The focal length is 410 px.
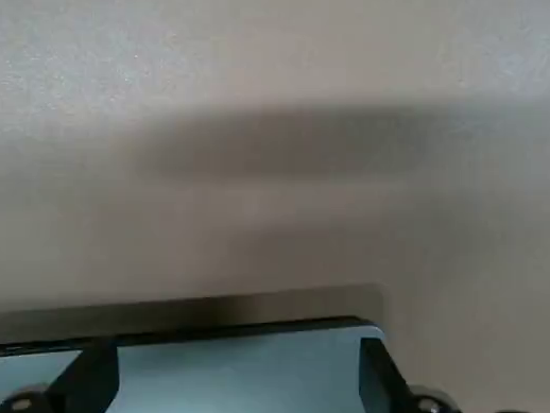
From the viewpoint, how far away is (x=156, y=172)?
0.613 ft

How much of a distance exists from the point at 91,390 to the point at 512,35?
0.722 feet

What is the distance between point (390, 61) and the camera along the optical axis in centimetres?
18.6

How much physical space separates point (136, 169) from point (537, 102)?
190 mm

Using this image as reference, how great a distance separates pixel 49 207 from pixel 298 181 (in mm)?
116

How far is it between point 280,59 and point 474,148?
101 mm

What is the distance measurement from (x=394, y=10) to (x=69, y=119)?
15.1 centimetres

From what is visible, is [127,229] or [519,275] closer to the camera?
[127,229]

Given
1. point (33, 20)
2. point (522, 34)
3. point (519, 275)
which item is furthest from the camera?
point (519, 275)

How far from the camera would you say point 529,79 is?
19.4cm

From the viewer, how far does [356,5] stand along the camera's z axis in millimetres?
180

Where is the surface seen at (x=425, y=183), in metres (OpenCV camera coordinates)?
(0.072, -0.011, 0.200)

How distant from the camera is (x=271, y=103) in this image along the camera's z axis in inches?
7.29

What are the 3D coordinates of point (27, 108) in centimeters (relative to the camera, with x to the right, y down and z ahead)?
(-10.8, -4.3, 17.5)

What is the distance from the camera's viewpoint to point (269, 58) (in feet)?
0.594

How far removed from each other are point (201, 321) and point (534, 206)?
0.579 ft

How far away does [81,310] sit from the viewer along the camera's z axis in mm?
197

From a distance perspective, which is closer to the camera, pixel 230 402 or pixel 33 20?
pixel 33 20

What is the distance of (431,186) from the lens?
0.201 metres

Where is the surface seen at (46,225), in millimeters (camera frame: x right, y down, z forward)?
(-106, 9, 187)

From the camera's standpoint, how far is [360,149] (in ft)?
0.635

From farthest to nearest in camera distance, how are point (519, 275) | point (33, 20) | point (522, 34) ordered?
1. point (519, 275)
2. point (522, 34)
3. point (33, 20)
